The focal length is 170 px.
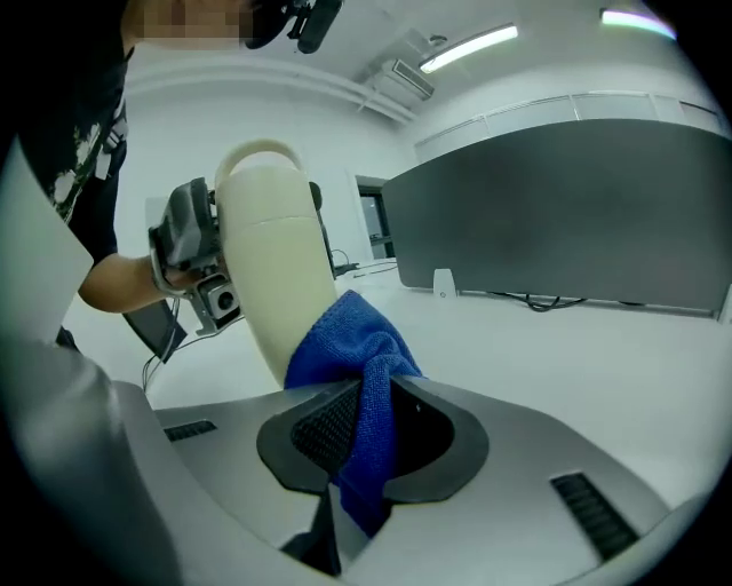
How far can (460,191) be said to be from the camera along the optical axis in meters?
0.240

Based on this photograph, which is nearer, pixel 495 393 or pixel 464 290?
pixel 495 393

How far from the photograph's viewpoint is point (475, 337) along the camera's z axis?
0.650 feet

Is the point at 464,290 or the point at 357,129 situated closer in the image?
the point at 464,290

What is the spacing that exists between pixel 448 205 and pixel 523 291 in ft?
0.623

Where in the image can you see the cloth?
(350, 342)

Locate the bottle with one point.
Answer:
(276, 263)

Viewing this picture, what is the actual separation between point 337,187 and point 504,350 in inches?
81.88

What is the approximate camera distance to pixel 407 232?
35.3cm

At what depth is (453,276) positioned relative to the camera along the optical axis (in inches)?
12.67

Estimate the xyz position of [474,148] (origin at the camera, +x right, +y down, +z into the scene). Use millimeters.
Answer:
(151, -213, 192)

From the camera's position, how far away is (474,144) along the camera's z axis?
0.189 meters

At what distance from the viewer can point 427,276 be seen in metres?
0.371

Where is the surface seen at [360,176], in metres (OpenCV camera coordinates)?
(-0.151, -1.442, 1.959)

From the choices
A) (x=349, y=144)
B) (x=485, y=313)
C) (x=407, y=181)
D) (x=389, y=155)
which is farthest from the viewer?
(x=389, y=155)

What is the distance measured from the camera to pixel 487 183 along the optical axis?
20.4 centimetres

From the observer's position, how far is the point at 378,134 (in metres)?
2.053

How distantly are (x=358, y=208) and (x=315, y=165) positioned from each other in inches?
27.32

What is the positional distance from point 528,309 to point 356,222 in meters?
1.974
